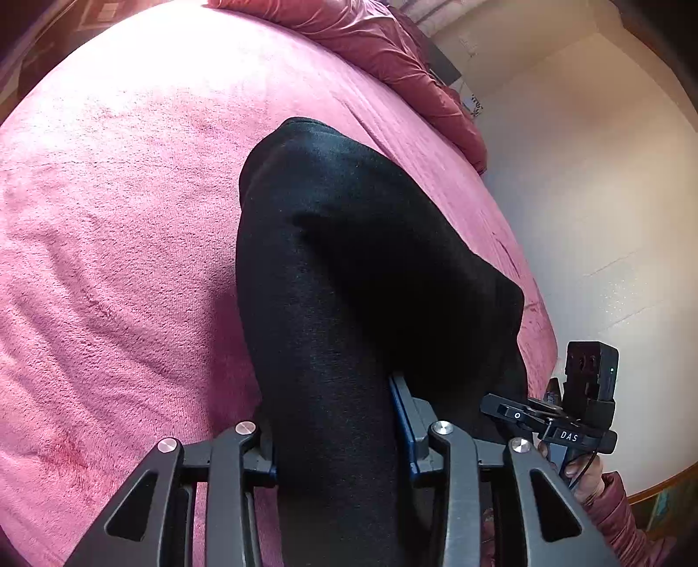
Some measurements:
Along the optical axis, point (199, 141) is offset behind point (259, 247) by 2.5 inches.
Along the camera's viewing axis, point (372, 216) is 4.1 inches out.
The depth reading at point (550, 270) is 59.3 inches.
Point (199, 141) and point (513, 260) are 36.7 inches apart.
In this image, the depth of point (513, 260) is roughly 30.8 inches.
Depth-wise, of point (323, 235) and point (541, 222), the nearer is point (323, 235).
